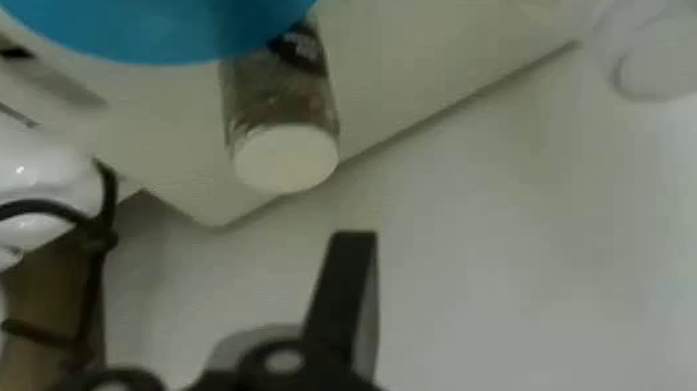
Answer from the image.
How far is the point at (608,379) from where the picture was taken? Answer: Looks like 0.423m.
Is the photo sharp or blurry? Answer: The photo is blurry and rather low in quality.
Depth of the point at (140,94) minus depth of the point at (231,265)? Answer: My estimate is -0.105m.
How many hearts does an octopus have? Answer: An octopus has three hearts.
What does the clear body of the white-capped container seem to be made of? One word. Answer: Glass
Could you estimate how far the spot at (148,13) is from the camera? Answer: 0.374m, roughly.
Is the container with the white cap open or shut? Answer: Shut, with its cap on
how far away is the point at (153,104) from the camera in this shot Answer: Estimated at 0.467m.
